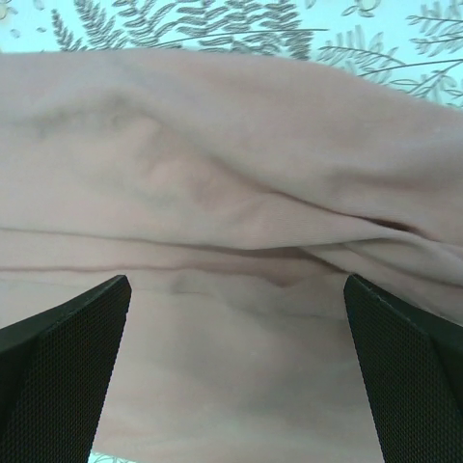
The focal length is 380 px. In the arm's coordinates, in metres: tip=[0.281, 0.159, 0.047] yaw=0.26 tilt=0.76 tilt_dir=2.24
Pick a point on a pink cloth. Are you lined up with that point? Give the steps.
Pink cloth: at (235, 182)
Going straight down, the gripper lands at: (261, 263)
Gap right in the picture ≈ -0.013 m
Gap up in the picture ≈ 0.039 m
Picture right, in the arm's axes = (cos(yaw), sin(yaw)) = (cos(0.26), sin(0.26)) = (0.966, 0.257)
Picture up, in the arm's axes = (-sin(yaw), cos(yaw)) = (-0.257, 0.966)
Move = gap right · picture right + gap up · picture up = -0.013 · (0.966, 0.257) + 0.039 · (-0.257, 0.966) = (-0.023, 0.034) m
Goal = tip + move = (0.281, 0.159) + (-0.023, 0.034) = (0.258, 0.193) m
Length of the move = √((-0.023)² + 0.034²) = 0.041 m
Lined up (within 0.02 m)? 0.041 ≥ 0.02, so no
